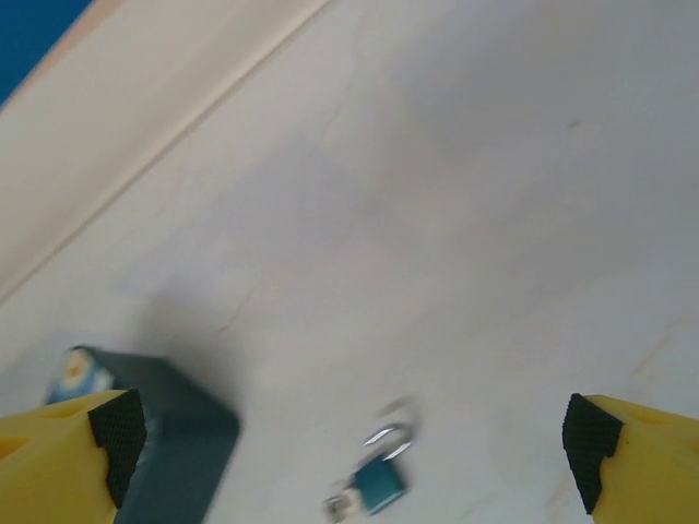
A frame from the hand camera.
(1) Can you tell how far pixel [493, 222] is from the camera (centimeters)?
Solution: That's 25.6 centimeters.
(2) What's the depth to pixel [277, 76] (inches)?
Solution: Pixel [277, 76] sits about 16.0 inches away.
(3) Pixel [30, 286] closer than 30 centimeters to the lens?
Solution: Nope
